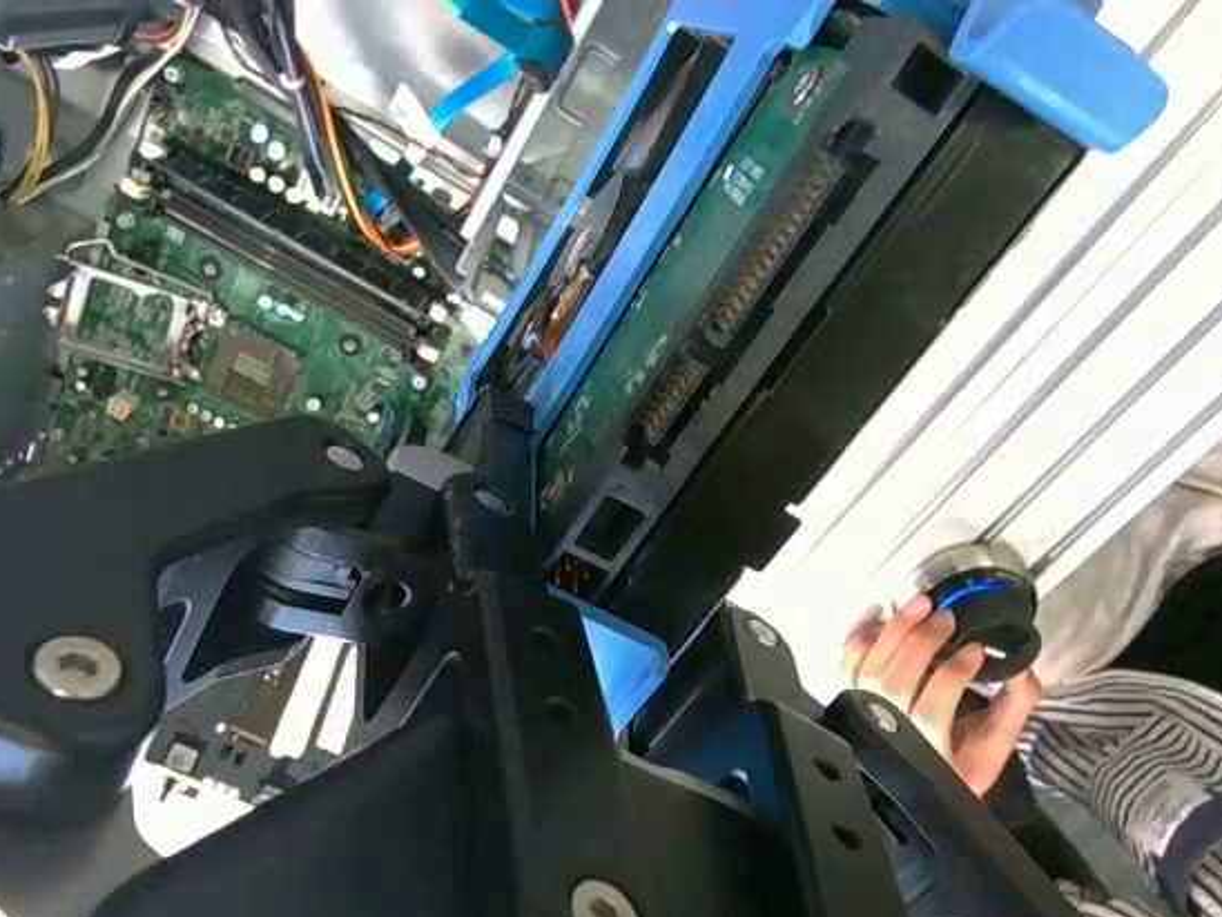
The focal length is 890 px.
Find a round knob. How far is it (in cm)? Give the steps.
Position in the image: (977, 581)
Edges: (963, 544), (1000, 678)
Size in pixels = sqrt((1000 - 963)^2 + (678 - 544)^2) = 139 px
Real size ≈ 7.6 cm
Depth = focal length * real size / size in pixels = 890 * 7.6 / 139 = 48.7 cm
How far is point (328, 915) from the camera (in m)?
0.06
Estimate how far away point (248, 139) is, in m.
0.39
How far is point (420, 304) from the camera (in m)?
0.42
